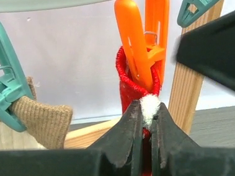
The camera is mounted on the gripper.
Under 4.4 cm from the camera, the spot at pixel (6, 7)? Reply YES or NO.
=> NO
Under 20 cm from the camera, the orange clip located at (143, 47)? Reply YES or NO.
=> YES
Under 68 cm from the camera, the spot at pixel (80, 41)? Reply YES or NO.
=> YES
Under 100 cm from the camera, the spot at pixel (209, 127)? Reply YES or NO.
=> YES
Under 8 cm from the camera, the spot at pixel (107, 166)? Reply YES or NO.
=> YES
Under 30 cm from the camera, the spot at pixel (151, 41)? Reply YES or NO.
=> YES
